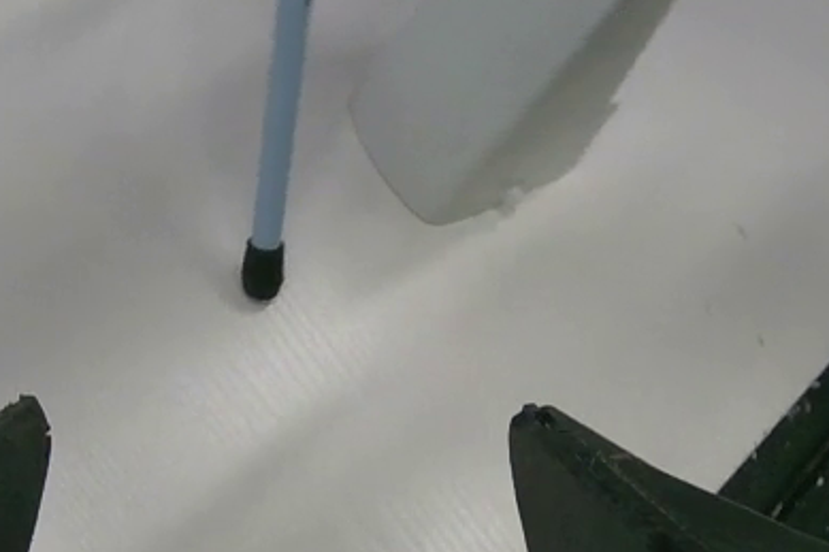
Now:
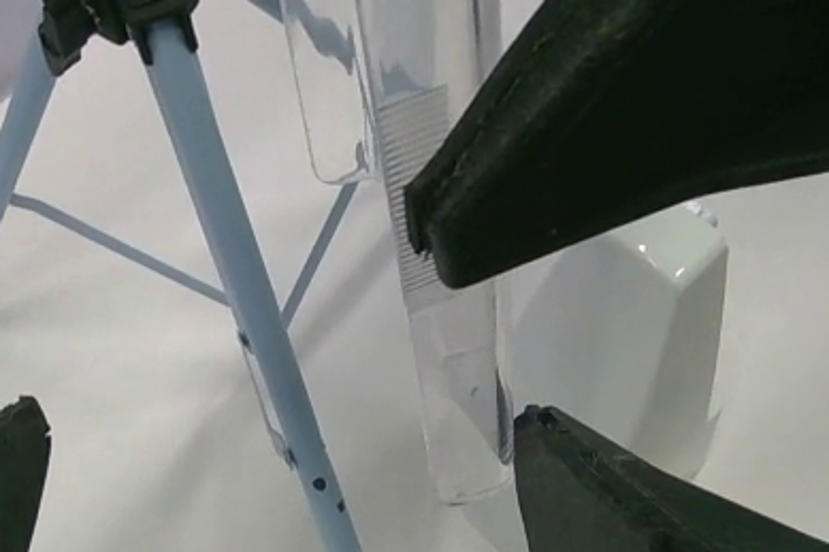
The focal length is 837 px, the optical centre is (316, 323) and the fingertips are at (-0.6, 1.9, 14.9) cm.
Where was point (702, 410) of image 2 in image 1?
[610, 93]
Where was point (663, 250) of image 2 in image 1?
out of view
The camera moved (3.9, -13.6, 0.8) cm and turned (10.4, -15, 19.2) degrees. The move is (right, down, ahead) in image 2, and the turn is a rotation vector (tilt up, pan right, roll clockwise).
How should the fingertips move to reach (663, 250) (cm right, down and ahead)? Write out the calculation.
Match in image 1: out of view, so can't triangulate
Depth by eye ≈ 25.3 cm
Right of the camera = (x - centre x) * depth / focal length = (663 - 316) * 25.3 / 837 = 10.5 cm
Down from the camera = (y - centre y) * depth / focal length = (250 - 323) * 25.3 / 837 = -2.2 cm
From the fingertips = (right, down, depth) - fingertips = (10.5, -2.2, 25.3) - (-0.6, 1.9, 14.9) = (11.1, -4.1, 10.4) cm
Between the fingers? no
